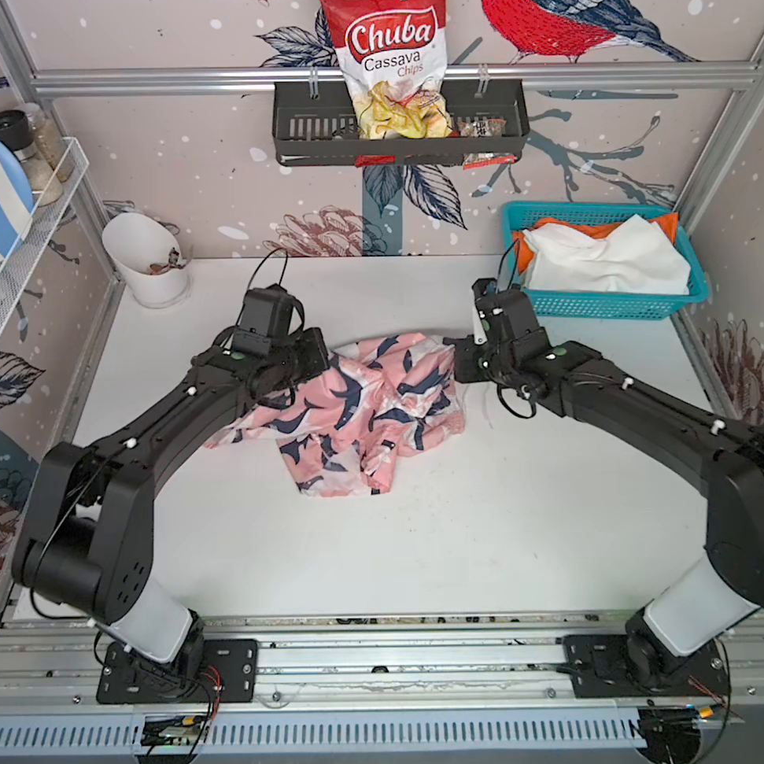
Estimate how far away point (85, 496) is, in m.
0.500
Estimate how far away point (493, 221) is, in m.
1.229
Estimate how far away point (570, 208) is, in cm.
120.3
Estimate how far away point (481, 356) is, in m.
0.791
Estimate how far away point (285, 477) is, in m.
0.927
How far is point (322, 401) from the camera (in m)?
0.923
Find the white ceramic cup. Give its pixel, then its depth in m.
(147, 253), 1.098 m
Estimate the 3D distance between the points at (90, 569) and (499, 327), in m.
0.496
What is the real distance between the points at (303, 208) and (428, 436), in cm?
54.0
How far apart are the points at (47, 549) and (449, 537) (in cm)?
59.9
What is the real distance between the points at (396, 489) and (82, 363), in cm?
67.8
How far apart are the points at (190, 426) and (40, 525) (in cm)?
14.3
